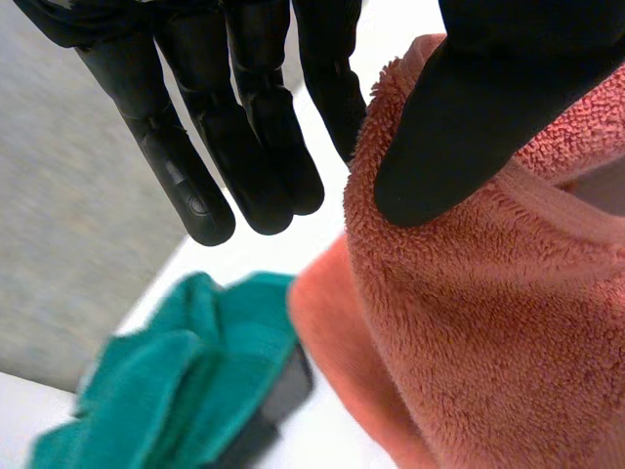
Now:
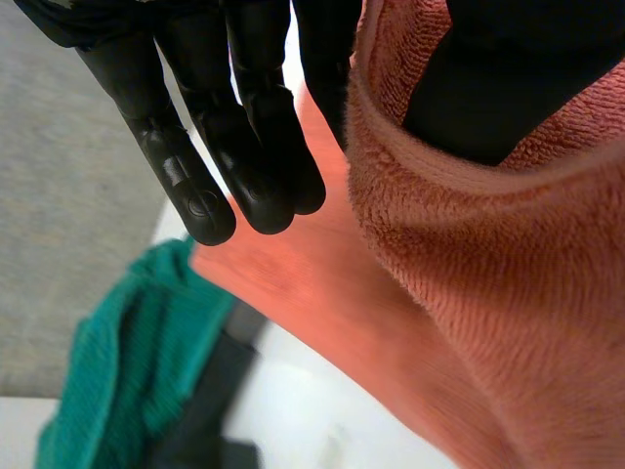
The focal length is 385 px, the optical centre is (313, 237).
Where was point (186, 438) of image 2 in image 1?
out of view
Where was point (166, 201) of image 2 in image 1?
hidden
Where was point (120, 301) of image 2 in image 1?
[178, 361]
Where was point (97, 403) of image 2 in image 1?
[129, 452]
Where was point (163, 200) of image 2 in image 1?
hidden
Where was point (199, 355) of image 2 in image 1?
[233, 429]
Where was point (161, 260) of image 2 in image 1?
[206, 309]
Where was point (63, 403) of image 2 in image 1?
[91, 437]
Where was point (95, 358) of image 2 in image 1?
[136, 405]
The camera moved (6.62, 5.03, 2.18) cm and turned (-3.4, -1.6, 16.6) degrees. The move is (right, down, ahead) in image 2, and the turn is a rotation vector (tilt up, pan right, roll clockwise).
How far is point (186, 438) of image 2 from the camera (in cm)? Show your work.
Match in image 1: out of view, so can't triangulate
Depth by eye ≈ 26.3 cm
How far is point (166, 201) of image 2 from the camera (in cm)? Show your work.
Match in image 1: hidden, so can't triangulate
Depth by eye ≈ 68.6 cm
